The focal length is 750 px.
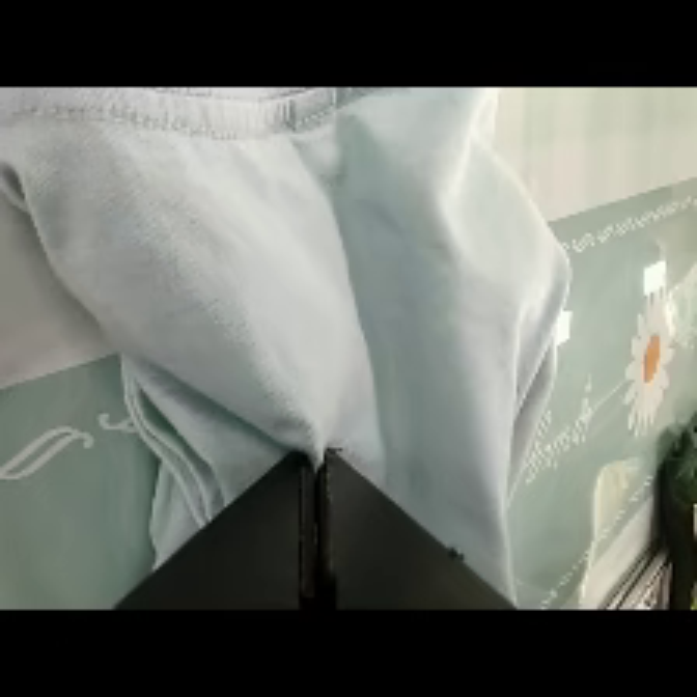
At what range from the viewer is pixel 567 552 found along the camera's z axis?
49.5 cm

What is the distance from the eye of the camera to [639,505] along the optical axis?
0.61m

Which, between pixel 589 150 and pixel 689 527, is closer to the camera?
pixel 589 150

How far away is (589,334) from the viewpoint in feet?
1.51

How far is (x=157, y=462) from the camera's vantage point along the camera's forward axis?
0.21m

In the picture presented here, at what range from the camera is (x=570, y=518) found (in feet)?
1.61

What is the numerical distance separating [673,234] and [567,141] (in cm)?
21.3

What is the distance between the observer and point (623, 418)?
1.774 feet

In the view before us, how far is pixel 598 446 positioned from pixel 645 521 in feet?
0.54

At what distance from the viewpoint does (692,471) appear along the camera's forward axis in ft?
2.19

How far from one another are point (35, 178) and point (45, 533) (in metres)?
0.09

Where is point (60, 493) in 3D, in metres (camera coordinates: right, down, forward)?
(-0.067, 0.033, 0.189)

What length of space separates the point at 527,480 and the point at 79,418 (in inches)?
11.86

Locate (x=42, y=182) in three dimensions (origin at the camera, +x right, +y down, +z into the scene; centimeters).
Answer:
(-6.2, -4.0, 16.5)

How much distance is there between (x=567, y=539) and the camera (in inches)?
19.34

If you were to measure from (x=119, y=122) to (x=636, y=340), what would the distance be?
0.45 meters

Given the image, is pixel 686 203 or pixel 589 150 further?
pixel 686 203

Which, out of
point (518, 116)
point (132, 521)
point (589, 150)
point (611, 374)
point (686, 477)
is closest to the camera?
point (132, 521)

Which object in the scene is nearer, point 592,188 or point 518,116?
point 518,116

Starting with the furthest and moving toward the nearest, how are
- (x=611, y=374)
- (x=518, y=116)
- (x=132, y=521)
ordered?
(x=611, y=374) → (x=518, y=116) → (x=132, y=521)

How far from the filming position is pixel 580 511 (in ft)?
1.65

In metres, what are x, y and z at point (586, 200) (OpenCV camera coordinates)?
(0.149, -0.091, 0.425)

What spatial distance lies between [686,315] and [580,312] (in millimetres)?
232
